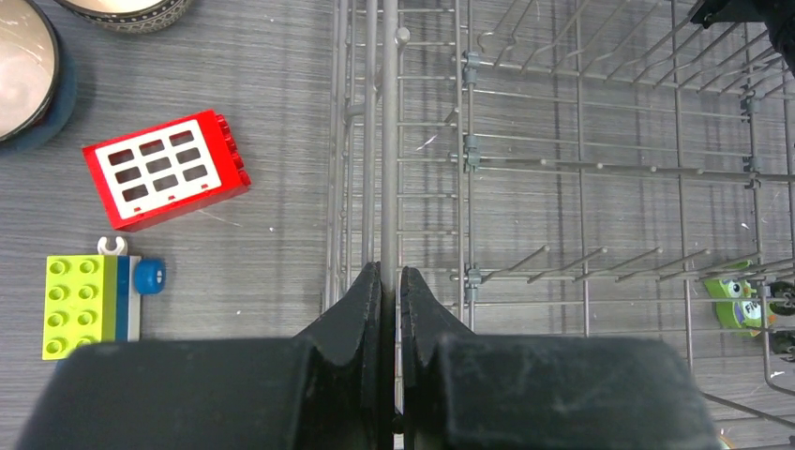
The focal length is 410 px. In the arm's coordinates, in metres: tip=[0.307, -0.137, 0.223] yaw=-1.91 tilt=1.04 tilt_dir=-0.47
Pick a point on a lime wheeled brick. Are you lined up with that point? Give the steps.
Lime wheeled brick: pixel (81, 276)
Spot straight below the gripper: (340, 283)
Error right in the picture ≈ -0.168 m
Error up in the picture ≈ 0.002 m
Picture right, in the arm's axes = (cos(yaw), sin(yaw)) = (cos(-1.91), sin(-1.91)) = (-0.333, -0.943)
Picture up, in the arm's axes = (-sin(yaw), cos(yaw)) = (0.943, -0.333)
Move = error right * picture right + error up * picture up = -0.168 * (-0.333, -0.943) + 0.002 * (0.943, -0.333) = (0.058, 0.158) m
New position = tip + move = (0.307, -0.137) + (0.058, 0.158) = (0.365, 0.021) m
Length of the move = sqrt(0.058^2 + 0.158^2) = 0.168 m
Lined up (within 0.02 m)? 0.168 >= 0.02, so no
